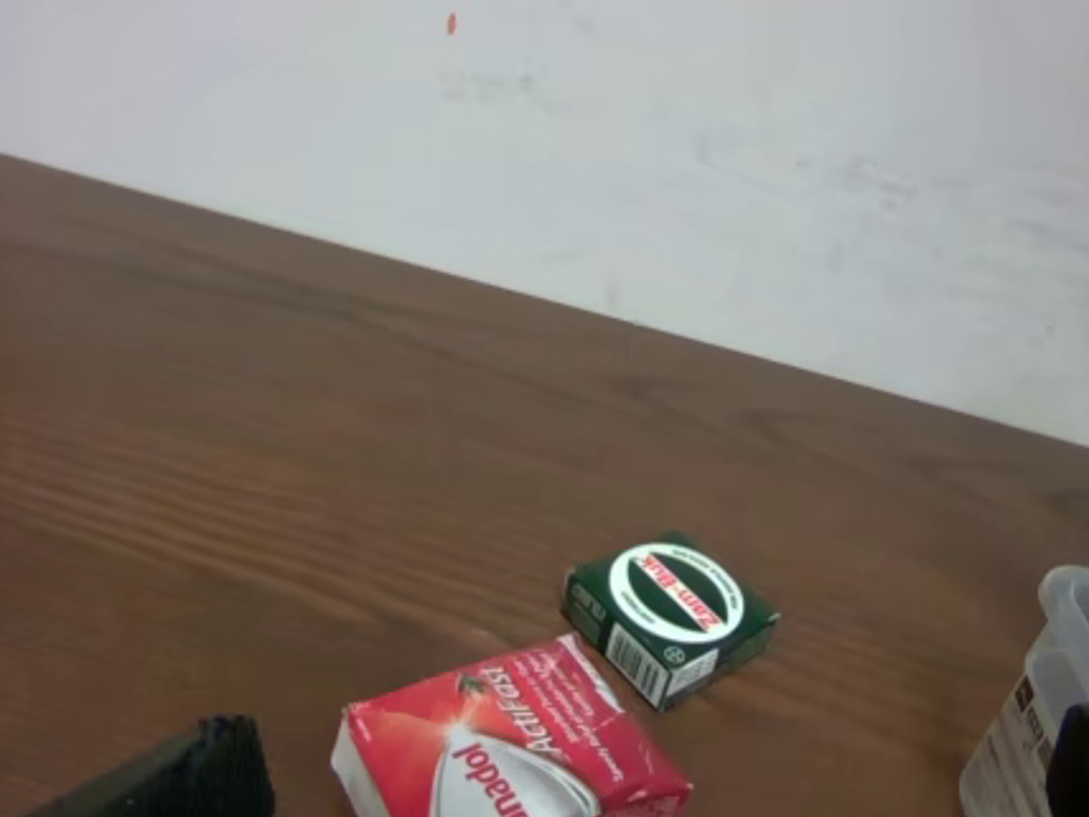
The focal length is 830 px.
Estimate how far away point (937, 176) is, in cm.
52.4
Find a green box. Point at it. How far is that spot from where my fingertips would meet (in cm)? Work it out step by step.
Where the fingertips would meet: at (636, 753), depth ≈ 9.5 cm
Green box: at (665, 612), depth ≈ 32.3 cm
Ahead = object depth - fingertip depth = 32.3 - 9.5 = 22.8 cm
Right of the fingertips ≈ 0.9 cm
Down from the fingertips ≈ 2.5 cm
Distance = sqrt(ahead^2 + right^2 + down^2) = sqrt(22.8^2 + 0.9^2 + 2.5^2) = 23.0 cm
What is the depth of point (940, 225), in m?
0.540
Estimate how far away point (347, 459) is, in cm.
39.7
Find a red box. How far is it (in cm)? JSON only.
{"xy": [512, 780], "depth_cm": 23.2}
